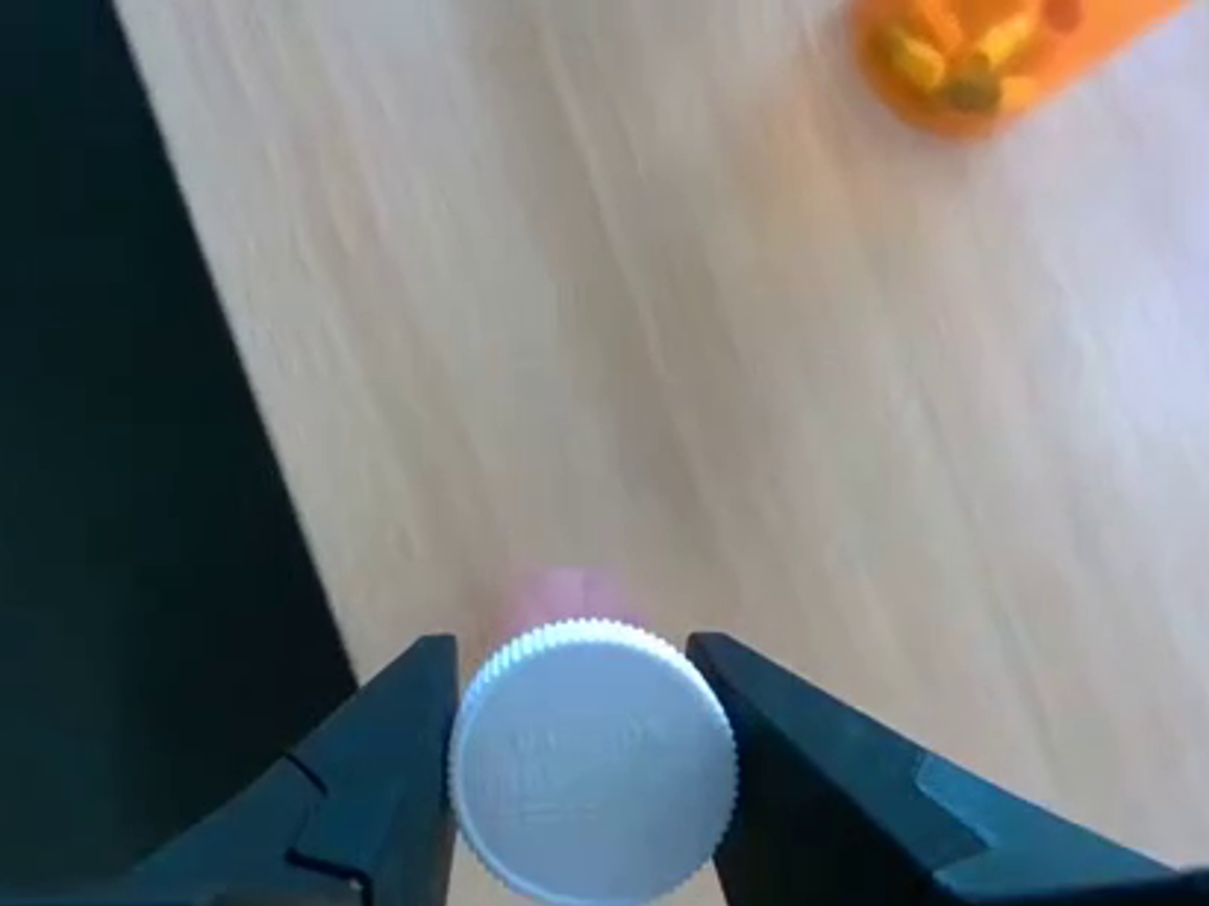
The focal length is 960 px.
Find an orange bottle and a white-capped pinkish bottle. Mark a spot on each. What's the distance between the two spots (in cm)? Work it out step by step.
Orange bottle: at (981, 48), depth ≈ 15.6 cm
White-capped pinkish bottle: at (592, 763), depth ≈ 8.8 cm
Offset in the image plane ≈ 12.3 cm
Depth offset = 15.6 − 8.8 = 6.8 cm
Distance = √(offset in the image plane² + depth offset²) = √(12.3² + 6.8²) = 14.1 cm
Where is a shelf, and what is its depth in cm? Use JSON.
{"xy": [804, 413], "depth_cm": 16.9}
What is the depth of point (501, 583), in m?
0.16
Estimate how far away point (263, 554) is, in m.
0.17
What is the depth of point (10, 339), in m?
0.17
